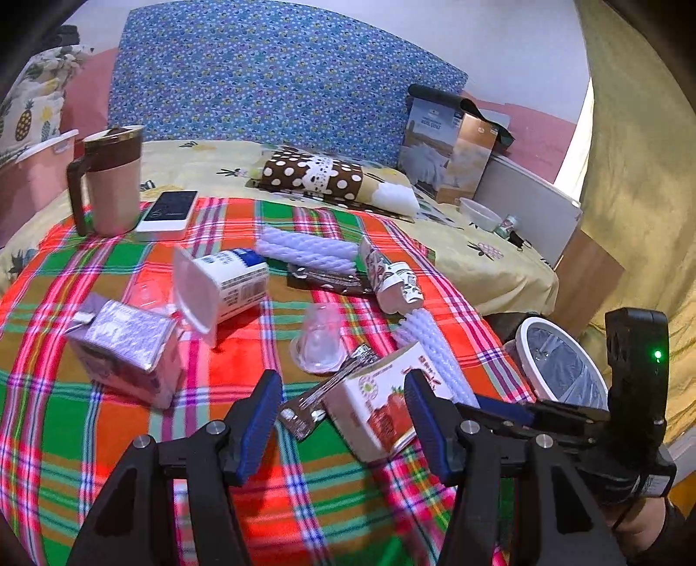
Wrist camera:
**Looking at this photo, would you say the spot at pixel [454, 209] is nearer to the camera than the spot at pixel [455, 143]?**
no

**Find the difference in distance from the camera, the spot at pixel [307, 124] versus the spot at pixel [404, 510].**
100.4 centimetres

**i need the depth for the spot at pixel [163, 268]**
22.3 centimetres

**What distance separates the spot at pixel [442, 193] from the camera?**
118.4 centimetres

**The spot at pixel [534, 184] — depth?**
97.7 centimetres

